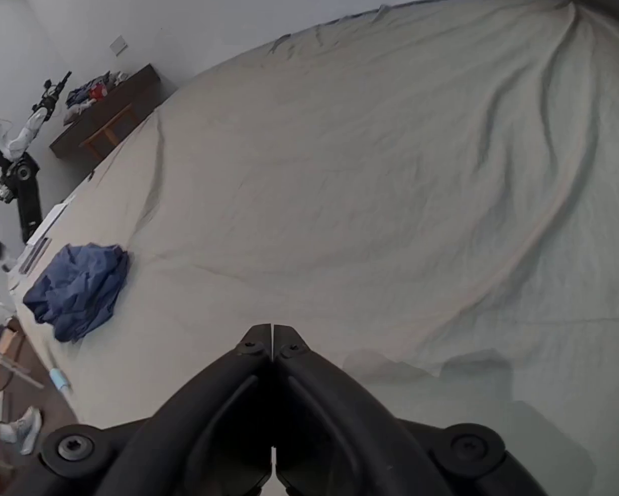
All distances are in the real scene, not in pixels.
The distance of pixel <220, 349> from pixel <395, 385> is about 157 millimeters.
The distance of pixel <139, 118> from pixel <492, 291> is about 1999 millimeters.
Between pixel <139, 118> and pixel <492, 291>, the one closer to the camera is pixel <492, 291>.
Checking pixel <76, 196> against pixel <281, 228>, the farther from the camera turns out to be pixel <76, 196>.
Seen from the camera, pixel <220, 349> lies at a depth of 250 millimeters.
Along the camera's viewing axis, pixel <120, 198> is 586 millimeters out.
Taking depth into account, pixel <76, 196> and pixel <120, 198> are 493 millimeters apart.
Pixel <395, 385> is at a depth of 184 millimeters.
